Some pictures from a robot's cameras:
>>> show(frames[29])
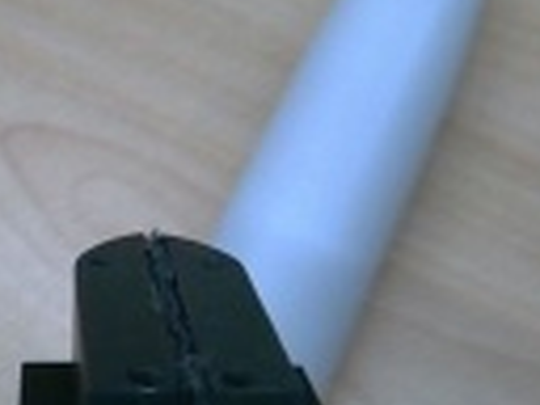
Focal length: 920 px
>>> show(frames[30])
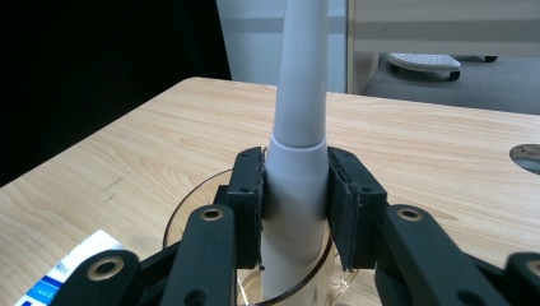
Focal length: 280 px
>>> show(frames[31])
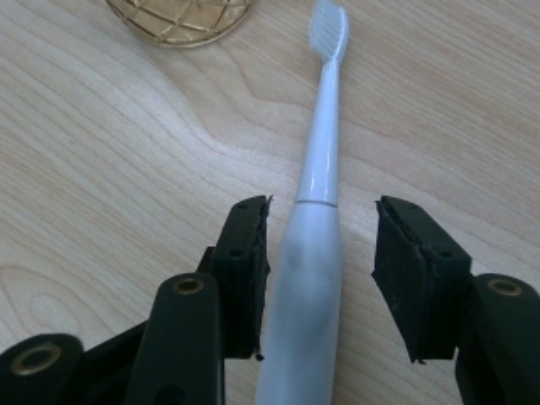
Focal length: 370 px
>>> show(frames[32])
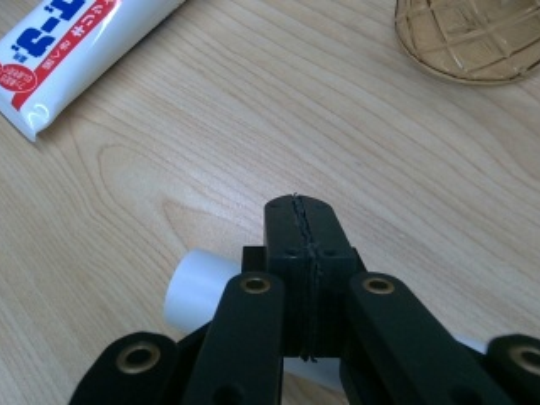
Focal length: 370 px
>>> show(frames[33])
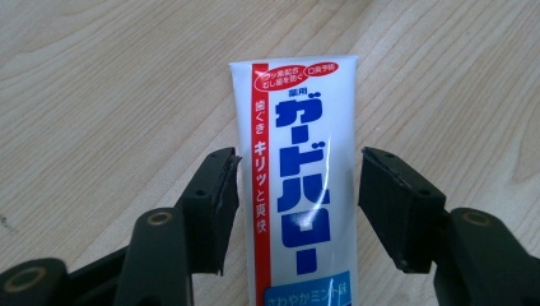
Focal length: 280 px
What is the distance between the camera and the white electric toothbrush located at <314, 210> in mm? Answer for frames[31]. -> 129 millimeters from the camera.
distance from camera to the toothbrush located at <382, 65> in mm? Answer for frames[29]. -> It's roughly 160 millimeters from the lens.
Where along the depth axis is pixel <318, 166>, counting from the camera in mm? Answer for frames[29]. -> 149 millimeters.
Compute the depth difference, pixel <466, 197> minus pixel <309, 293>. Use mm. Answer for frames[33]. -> By about 36 millimeters.
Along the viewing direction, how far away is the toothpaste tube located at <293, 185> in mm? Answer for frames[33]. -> Looks like 105 millimeters.
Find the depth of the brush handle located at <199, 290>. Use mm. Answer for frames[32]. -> 91 millimeters from the camera.
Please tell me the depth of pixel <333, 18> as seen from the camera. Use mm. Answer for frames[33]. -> Estimated at 145 millimeters.
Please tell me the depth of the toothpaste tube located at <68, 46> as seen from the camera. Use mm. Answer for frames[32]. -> About 157 millimeters from the camera.
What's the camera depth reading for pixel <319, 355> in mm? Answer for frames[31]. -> 112 millimeters, roughly.
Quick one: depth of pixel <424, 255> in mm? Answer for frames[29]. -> Pixel <424, 255> sits about 157 millimeters away.
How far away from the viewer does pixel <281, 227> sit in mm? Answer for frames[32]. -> About 90 millimeters.
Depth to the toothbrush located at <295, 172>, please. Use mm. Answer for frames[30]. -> It's roughly 87 millimeters from the lens.
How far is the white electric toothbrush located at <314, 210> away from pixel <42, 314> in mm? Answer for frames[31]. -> My estimate is 116 millimeters.
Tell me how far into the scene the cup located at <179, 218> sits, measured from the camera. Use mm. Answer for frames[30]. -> Somewhere near 137 millimeters.
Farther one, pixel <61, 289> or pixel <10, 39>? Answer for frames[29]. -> It would be pixel <10, 39>.
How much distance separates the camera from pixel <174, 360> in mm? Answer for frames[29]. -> Approximately 81 millimeters.
